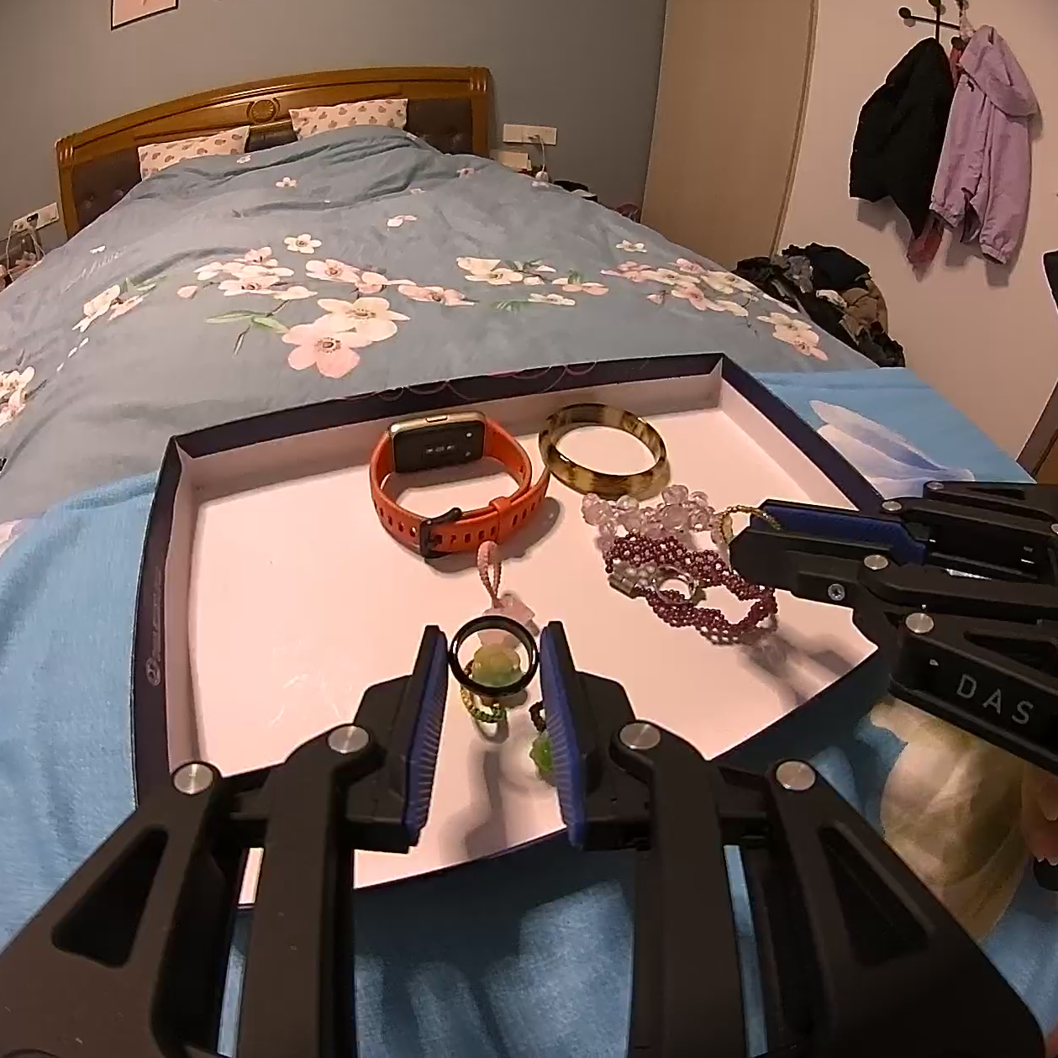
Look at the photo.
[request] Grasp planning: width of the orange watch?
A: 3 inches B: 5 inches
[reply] A: 3 inches
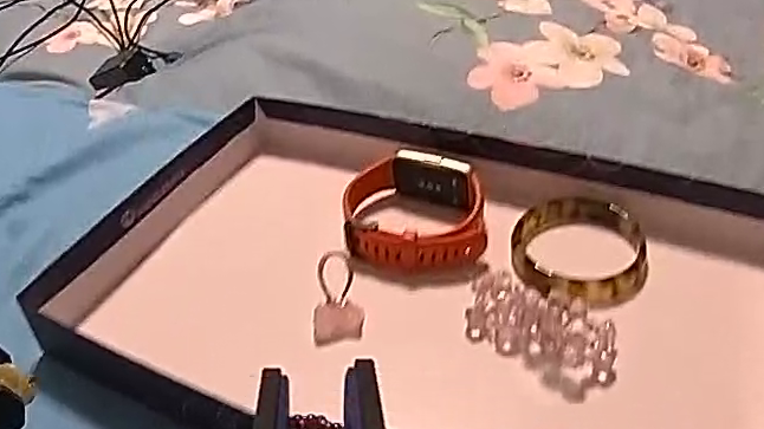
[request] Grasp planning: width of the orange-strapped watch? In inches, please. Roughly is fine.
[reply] 3 inches
